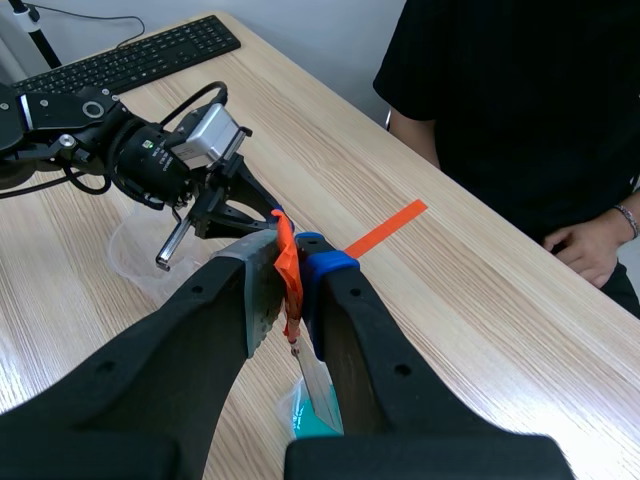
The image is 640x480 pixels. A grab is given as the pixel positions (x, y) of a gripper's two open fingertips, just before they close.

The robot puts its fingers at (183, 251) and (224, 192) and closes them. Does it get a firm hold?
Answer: No

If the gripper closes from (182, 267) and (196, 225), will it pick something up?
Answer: No

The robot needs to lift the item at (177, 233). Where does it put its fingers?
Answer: [[154, 289], [205, 226]]

